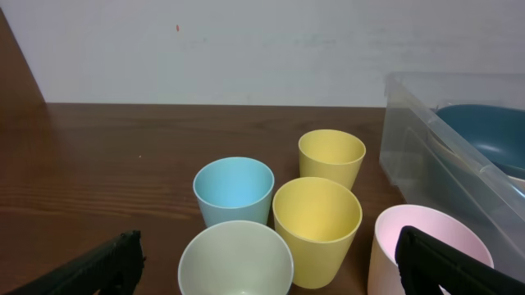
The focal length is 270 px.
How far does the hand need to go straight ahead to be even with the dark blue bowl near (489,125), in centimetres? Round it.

About 28 cm, forward only.

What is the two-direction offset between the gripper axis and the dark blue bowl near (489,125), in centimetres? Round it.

Move 32 cm right and 6 cm down.

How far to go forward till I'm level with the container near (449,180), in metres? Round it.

0.13 m ahead.

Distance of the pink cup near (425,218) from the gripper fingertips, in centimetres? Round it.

About 19 cm straight-line.

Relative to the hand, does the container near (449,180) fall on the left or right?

Looks like right.

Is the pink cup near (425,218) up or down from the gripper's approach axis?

Shift down.

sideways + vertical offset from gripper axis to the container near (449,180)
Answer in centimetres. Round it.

Shift 17 cm right and 6 cm down.

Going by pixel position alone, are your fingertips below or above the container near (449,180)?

In the photo, the fingertips are below the container near (449,180).

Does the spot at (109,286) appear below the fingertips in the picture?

Yes.

